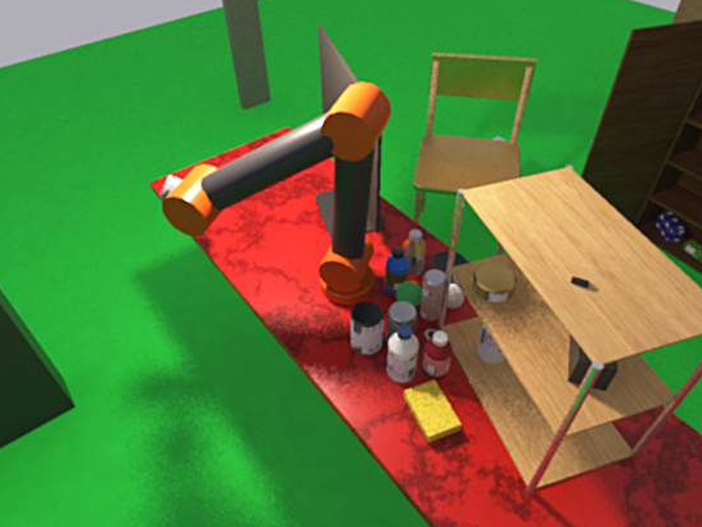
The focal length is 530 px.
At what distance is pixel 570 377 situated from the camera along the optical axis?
93.0 cm

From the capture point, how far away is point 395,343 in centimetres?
111.9

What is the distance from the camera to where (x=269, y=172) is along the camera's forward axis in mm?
1057

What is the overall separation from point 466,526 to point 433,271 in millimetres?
528

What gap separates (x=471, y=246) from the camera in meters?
2.608

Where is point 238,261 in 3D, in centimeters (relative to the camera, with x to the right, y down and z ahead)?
(-31.4, -0.6, 146.4)

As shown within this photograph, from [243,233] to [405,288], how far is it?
535 millimetres

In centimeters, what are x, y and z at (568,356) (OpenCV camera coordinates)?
(39.5, 16.9, 97.6)

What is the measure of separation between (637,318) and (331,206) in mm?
994

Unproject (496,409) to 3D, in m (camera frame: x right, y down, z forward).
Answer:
(0.307, 0.308, 1.133)

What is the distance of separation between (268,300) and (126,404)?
1.024 meters

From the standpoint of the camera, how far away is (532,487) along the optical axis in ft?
3.257

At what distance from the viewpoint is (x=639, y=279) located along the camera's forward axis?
2.723 ft

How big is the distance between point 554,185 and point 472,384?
463 millimetres

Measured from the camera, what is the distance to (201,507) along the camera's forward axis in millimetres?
1751

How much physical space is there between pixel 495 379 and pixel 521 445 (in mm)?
153

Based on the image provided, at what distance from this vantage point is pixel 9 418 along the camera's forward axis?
184.3 centimetres

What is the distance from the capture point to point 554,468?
1043 millimetres
